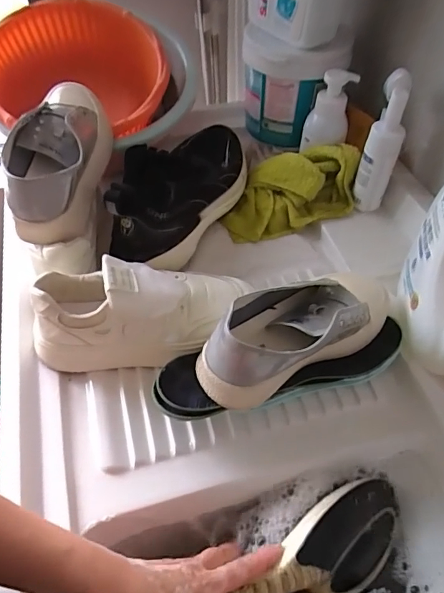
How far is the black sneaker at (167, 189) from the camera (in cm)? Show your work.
Opposite edges: (180, 143), (179, 270)
Actual size parallel to the image plane ≈ 18.3 cm
Size in the image = √((180 - 179)² + (270 - 143)²) = 127 px
Focal length ≈ 450 px
Distance from the camera = focal length × actual size / size in the image = 450 × 18.3 / 127 = 64.8 cm
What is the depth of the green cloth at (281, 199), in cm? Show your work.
Opposite edges: (220, 221), (354, 180)
Actual size parallel to the image plane ≈ 21.6 cm
Size in the image = √((354 - 220)² + (221 - 180)²) = 140 px
Distance from the camera = focal length × actual size / size in the image = 450 × 21.6 / 140 = 69.4 cm
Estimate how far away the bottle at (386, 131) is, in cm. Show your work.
Opposite edges: (406, 70), (361, 212)
Actual size parallel to the image plane ≈ 21.1 cm
Size in the image = √((406 - 361)² + (212 - 70)²) = 149 px
Distance from the camera = focal length × actual size / size in the image = 450 × 21.1 / 149 = 63.7 cm
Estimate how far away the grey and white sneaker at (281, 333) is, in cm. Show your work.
Opposite edges: (200, 384), (382, 285)
Actual size parallel to the image plane ≈ 22.2 cm
Size in the image = √((382 - 200)² + (384 - 285)²) = 207 px
Distance from the camera = focal length × actual size / size in the image = 450 × 22.2 / 207 = 48.3 cm
